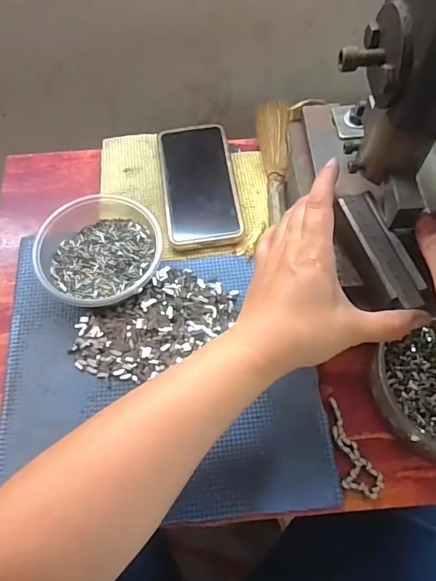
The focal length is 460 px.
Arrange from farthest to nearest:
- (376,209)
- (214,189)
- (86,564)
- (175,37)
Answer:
(175,37)
(214,189)
(376,209)
(86,564)

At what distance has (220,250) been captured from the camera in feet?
1.518

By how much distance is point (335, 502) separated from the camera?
0.358 metres

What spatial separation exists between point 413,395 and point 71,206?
0.348m

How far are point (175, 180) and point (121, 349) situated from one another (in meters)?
0.194

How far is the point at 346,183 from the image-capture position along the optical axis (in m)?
0.401

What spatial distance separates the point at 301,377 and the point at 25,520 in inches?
9.33

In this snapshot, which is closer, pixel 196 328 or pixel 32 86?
pixel 196 328

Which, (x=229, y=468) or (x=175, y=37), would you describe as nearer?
(x=229, y=468)

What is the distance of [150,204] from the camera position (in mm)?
489

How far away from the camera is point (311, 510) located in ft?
1.174

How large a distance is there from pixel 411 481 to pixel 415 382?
0.259ft

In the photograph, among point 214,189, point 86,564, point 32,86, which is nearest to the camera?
point 86,564

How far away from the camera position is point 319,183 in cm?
32.9

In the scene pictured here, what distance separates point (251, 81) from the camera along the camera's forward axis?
62.3 centimetres

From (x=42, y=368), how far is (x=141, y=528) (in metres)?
0.183

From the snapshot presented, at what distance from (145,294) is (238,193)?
0.507 feet

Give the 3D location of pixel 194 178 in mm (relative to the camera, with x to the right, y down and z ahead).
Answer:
(-25, -120, 492)

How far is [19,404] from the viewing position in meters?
0.401

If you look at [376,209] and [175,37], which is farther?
[175,37]

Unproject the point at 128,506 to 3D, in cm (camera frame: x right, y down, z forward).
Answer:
(-5.4, 12.9, 27.4)

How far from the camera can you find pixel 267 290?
321 mm

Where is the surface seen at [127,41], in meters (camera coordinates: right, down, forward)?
(-0.123, -0.337, 0.621)
